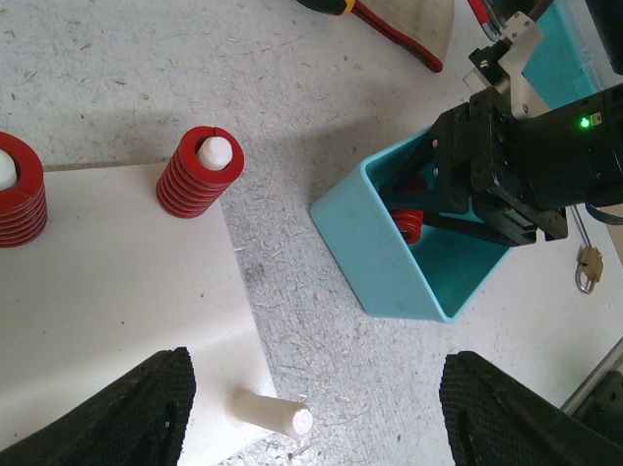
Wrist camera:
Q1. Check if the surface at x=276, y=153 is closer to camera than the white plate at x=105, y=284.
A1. no

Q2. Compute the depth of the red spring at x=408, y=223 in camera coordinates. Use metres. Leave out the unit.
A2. 0.247

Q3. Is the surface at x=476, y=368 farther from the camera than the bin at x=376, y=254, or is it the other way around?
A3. bin at x=376, y=254

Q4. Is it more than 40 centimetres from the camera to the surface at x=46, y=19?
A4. no

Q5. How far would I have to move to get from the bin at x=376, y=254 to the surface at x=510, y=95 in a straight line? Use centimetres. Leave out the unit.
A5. 11.9

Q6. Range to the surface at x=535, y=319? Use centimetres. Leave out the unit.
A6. 40.0

